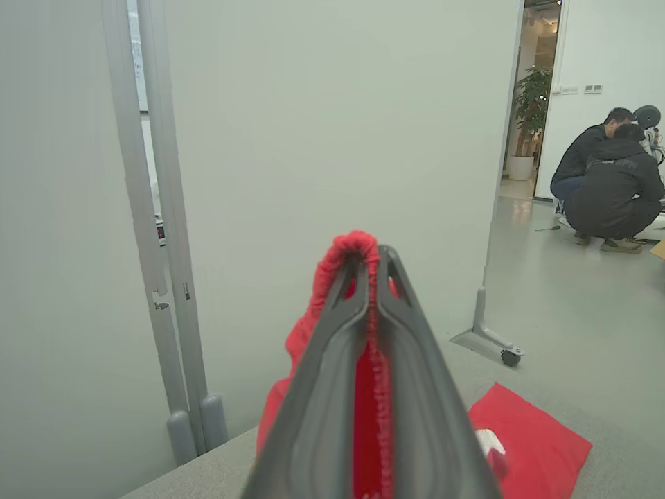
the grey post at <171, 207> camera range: 0.602 m.
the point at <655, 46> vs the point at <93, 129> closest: The point at <93, 129>.
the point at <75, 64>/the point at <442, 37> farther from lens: The point at <442, 37>.
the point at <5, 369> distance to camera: 0.520 m.
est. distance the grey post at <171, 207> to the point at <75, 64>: 0.239 m.
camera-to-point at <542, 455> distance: 0.416 m.
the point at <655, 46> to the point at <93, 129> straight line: 4.340 m.
